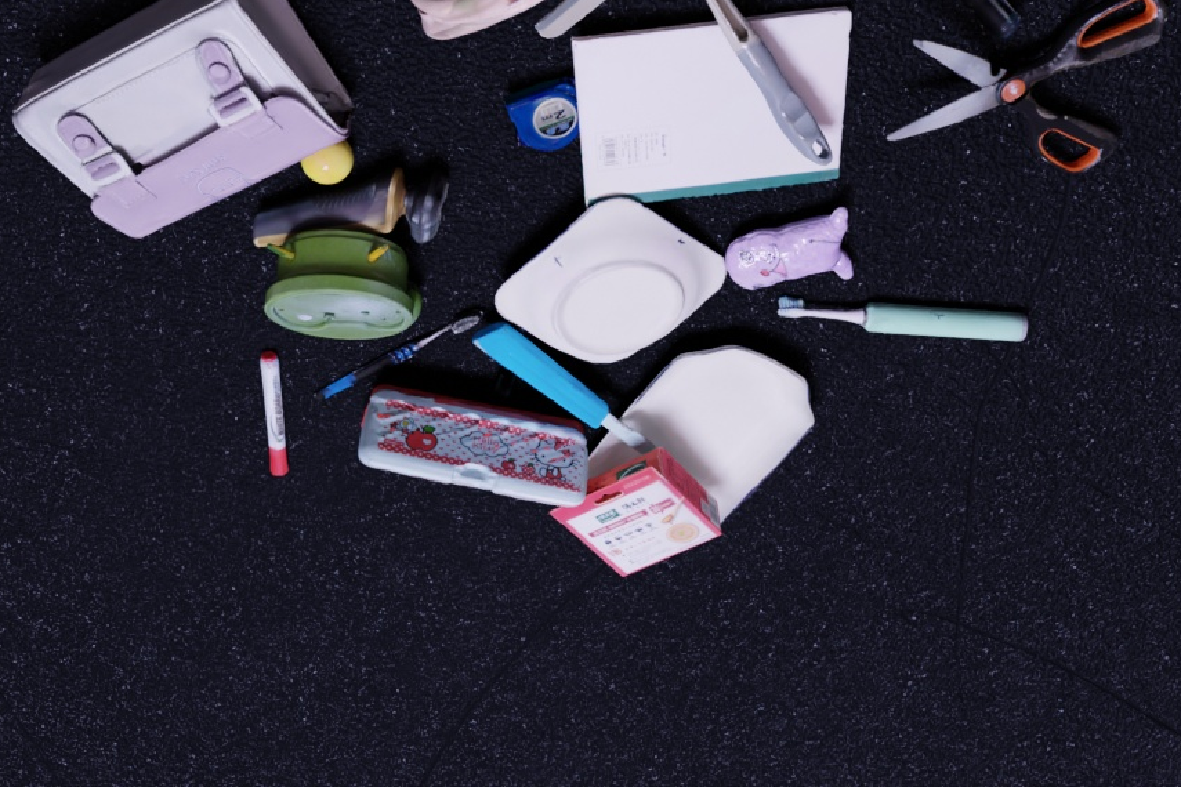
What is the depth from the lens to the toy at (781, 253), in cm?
106.2
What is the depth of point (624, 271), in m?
1.048
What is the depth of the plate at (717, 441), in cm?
119.4
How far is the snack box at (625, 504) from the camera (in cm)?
118.0
